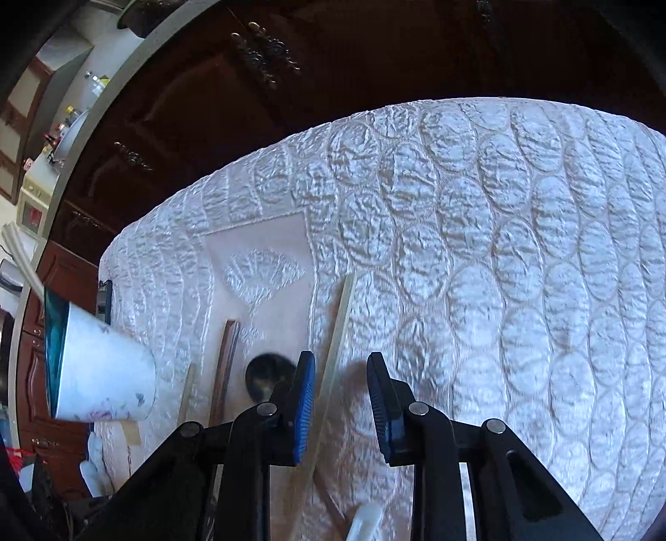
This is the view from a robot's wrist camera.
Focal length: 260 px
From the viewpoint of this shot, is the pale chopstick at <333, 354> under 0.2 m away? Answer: Yes.
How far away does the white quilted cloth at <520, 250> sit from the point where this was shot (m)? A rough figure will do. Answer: 0.11 m.
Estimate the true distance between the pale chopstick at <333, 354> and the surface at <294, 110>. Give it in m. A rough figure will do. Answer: 0.51 m.
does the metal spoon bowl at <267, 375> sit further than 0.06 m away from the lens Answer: Yes.
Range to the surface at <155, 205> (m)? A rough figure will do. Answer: 0.61 m.
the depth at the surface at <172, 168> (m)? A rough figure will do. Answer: 0.51 m.
